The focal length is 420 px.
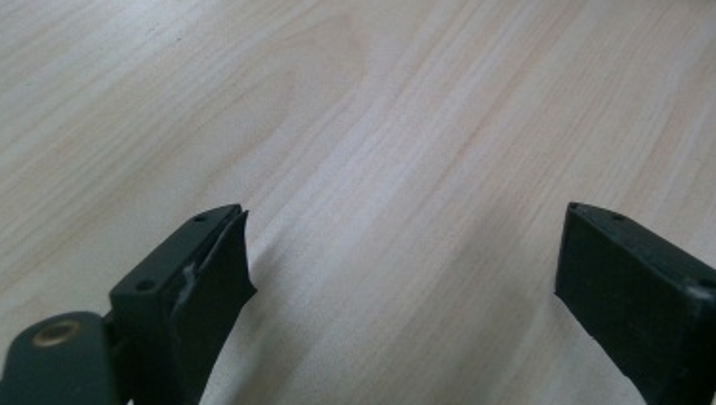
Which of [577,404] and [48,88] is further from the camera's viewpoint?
[48,88]

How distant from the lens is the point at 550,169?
126 mm

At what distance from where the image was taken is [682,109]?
0.439 feet

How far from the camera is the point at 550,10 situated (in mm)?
150

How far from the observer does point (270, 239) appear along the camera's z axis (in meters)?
0.117

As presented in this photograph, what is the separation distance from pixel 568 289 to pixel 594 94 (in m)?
0.074

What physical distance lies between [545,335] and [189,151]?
0.114m

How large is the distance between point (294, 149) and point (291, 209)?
2.0 cm

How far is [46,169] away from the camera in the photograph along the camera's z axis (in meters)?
0.125

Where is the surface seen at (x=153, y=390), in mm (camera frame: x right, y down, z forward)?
(-33, 30, 66)

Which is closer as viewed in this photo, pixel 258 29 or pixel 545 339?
pixel 545 339

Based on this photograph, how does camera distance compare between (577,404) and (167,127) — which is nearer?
(577,404)

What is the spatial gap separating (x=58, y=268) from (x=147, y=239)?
24mm

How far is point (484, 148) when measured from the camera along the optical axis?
129mm

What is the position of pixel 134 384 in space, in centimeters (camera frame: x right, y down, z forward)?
(-3.5, 2.9, 6.6)

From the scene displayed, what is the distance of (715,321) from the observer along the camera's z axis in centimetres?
6.0

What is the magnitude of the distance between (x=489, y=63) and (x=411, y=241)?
0.070 m

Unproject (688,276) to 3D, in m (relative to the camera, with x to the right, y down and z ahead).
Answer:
(0.051, 0.011, 0.063)

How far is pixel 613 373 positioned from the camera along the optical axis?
104mm

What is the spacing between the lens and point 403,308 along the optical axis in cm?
11.0

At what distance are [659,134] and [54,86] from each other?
0.198 m
